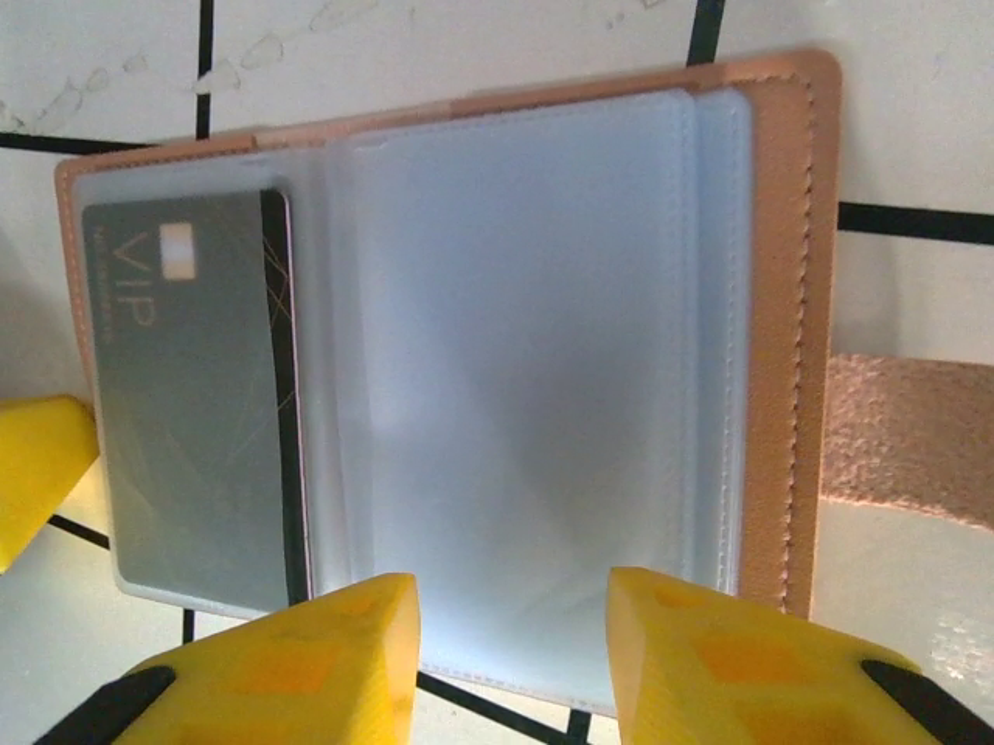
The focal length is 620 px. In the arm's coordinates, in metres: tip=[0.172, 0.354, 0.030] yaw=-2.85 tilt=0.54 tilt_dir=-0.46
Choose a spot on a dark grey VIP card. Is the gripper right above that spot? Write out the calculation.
Dark grey VIP card: pixel (188, 275)
Going straight down, the gripper lands at: (536, 576)
Offset right in the picture ≈ -0.073 m
Offset up in the picture ≈ 0.053 m
Picture right, in the arm's axes = (cos(yaw), sin(yaw)) = (cos(-2.85), sin(-2.85)) = (-0.958, -0.287)
Picture up, in the arm's axes = (-sin(yaw), cos(yaw)) = (0.287, -0.958)
Move = offset right × picture right + offset up × picture up = -0.073 × (-0.958, -0.287) + 0.053 × (0.287, -0.958) = (0.085, -0.030) m
New position = tip + move = (0.172, 0.354) + (0.085, -0.030) = (0.257, 0.324) m
Distance to move = √(0.085² + (-0.030)²) = 0.090 m
Lined up (within 0.02 m)? 0.090 ≥ 0.02, so no
